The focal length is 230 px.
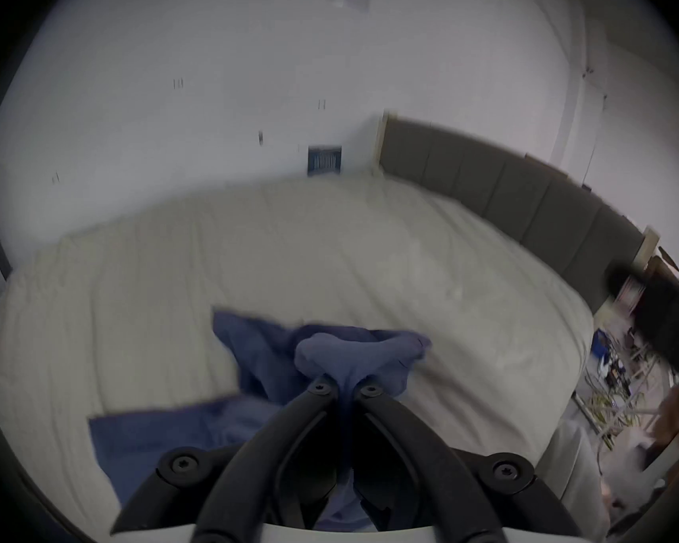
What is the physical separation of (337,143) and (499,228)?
83.8 cm

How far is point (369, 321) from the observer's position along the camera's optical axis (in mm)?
342

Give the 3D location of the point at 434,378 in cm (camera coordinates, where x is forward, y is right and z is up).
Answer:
(27.3, 13.1, -14.9)

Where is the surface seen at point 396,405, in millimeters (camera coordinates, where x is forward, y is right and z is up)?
(75, 21, -51)

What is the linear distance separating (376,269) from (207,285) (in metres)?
0.315

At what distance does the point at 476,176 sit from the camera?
621 mm

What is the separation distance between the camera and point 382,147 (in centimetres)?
99.2

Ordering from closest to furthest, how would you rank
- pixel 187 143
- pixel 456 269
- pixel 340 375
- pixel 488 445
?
pixel 340 375, pixel 488 445, pixel 456 269, pixel 187 143

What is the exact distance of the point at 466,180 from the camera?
662 mm

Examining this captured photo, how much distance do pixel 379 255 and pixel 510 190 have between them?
484mm

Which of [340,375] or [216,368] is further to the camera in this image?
[216,368]

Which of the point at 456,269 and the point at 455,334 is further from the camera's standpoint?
the point at 456,269

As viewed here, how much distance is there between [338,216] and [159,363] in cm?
51.5

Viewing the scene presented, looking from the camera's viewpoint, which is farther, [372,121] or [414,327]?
[372,121]

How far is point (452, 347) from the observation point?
314mm

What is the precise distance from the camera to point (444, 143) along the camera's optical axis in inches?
27.44

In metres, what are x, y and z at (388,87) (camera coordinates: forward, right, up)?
(0.914, 0.242, 0.973)

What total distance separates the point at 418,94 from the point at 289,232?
1.214 meters

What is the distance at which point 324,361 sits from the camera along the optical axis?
4.37 inches

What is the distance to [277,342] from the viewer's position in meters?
0.270

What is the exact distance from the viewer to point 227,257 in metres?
0.422

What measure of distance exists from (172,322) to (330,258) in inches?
12.25

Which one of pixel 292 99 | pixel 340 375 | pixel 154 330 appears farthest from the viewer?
pixel 292 99
